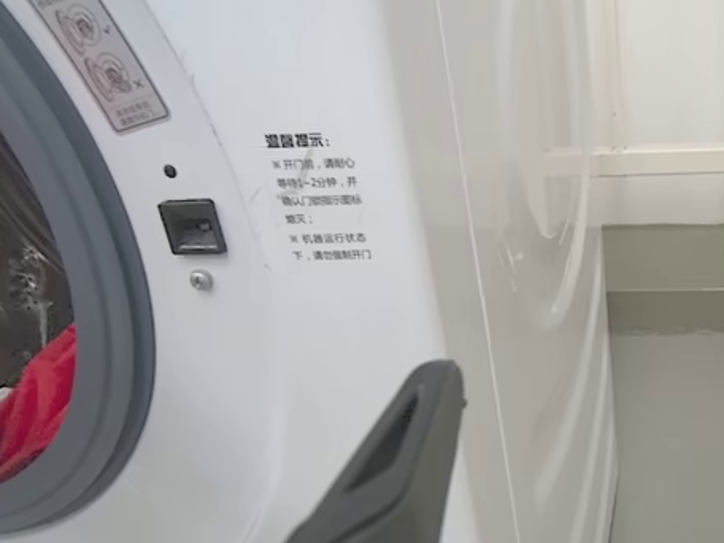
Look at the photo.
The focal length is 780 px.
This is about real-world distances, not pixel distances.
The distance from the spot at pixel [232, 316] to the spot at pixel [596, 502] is 38.2 cm.
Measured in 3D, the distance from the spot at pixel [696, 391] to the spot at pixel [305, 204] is 69.8 cm.
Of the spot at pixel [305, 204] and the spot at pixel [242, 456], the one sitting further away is the spot at pixel [242, 456].
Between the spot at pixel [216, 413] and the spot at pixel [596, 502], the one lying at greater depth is the spot at pixel [596, 502].
